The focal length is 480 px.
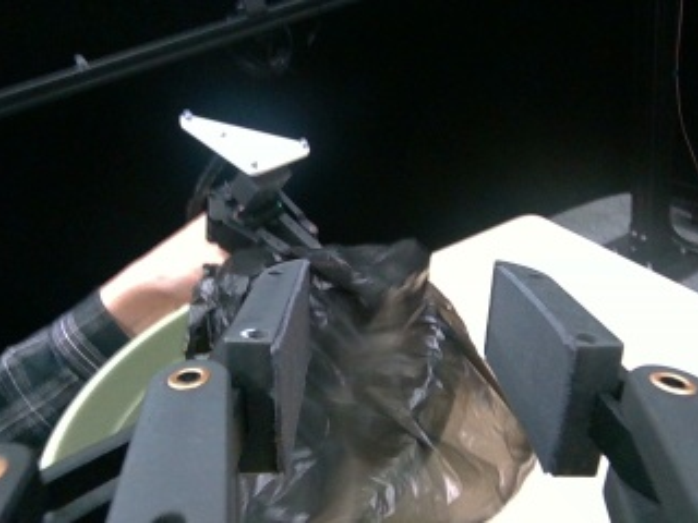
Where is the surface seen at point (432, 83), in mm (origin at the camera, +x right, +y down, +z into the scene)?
(224, -476, 1264)

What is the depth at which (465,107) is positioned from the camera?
1.321 meters

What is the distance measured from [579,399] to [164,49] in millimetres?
1061

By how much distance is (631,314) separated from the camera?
18.93 inches

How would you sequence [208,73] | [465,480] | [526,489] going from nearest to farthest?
[465,480]
[526,489]
[208,73]

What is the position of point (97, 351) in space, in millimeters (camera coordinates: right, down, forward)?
(-223, 80, 419)

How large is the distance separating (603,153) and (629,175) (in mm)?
111

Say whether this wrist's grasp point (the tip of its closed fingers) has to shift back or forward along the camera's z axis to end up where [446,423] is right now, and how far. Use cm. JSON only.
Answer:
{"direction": "forward", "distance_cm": 8.0}

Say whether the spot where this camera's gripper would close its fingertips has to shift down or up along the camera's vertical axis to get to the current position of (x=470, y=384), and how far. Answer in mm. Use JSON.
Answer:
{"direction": "down", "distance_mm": 47}

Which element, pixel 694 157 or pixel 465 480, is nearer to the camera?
pixel 465 480

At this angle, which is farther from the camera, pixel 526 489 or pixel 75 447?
pixel 526 489

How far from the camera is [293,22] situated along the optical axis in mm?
1047

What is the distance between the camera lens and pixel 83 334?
0.419m

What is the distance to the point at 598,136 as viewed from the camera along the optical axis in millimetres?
1489

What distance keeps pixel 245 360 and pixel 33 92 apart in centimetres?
105.0

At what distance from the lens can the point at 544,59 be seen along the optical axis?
4.372 feet

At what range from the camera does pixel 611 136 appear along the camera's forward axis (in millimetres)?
1503

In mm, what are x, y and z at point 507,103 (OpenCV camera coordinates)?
(453, -454, 1353)

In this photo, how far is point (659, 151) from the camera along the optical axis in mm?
1419

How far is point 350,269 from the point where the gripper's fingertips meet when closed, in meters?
0.095

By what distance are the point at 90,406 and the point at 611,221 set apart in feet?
5.638

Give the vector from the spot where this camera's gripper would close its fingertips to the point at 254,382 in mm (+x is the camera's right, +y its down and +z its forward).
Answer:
(-24, 12, -40)

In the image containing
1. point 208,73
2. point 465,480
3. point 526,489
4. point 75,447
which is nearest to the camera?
point 465,480

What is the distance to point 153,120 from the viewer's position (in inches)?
43.50

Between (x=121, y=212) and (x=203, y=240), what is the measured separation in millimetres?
885

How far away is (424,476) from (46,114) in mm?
1178

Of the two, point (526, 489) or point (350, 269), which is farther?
point (526, 489)
